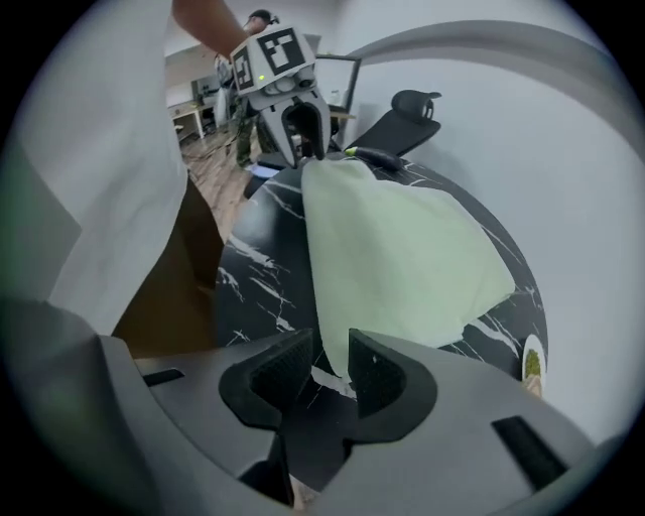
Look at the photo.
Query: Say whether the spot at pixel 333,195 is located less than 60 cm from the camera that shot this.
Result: Yep.
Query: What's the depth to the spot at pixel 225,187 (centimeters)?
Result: 134.2 cm, roughly.
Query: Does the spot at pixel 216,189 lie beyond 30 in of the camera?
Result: Yep.
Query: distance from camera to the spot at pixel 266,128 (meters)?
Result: 0.165 m from the camera.
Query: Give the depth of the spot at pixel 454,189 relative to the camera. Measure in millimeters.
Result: That's 407 mm.
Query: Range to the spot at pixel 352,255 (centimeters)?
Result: It's roughly 15.8 cm from the lens.
